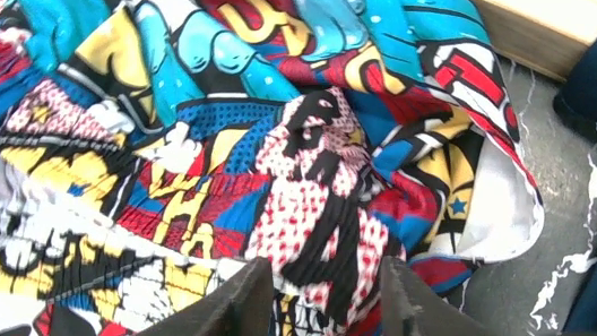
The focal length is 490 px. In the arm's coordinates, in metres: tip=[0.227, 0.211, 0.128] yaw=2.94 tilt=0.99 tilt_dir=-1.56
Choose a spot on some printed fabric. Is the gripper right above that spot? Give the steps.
Printed fabric: at (161, 134)
Going straight down, the gripper lands at: (360, 264)
Gap right in the image ≈ -0.111 m
Gap up in the image ≈ 0.064 m
Image right, in the arm's axes = (cos(yaw), sin(yaw)) = (cos(2.94), sin(2.94)) = (-0.980, 0.200)
Image up, in the arm's axes = (-sin(yaw), cos(yaw)) = (-0.200, -0.980)
Move = gap right * image right + gap up * image up = -0.111 * (-0.980, 0.200) + 0.064 * (-0.200, -0.980) = (0.096, -0.085) m
Target = tip + move = (0.227, 0.211) + (0.096, -0.085) = (0.323, 0.126) m
Distance to move = sqrt(0.096^2 + (-0.085)^2) = 0.128 m
Lined up (within 0.02 m)? 0.128 >= 0.02, so no
